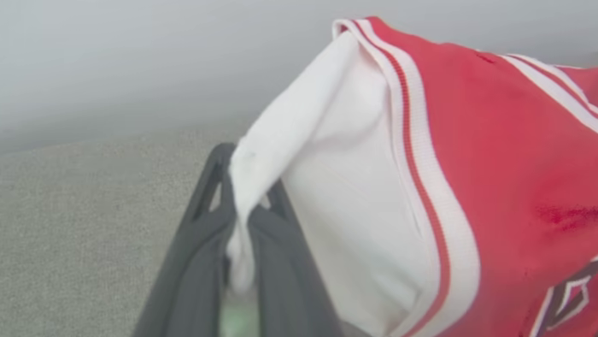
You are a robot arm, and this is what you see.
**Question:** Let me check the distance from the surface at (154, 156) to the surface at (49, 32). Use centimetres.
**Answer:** About 22.1 centimetres.

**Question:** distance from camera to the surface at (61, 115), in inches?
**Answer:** Around 21.8 inches.

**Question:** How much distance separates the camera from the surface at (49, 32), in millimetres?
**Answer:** The camera is 454 millimetres from the surface at (49, 32).

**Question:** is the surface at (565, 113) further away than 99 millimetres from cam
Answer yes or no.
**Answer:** Yes

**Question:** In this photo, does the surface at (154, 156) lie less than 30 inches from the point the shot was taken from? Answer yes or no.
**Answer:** Yes

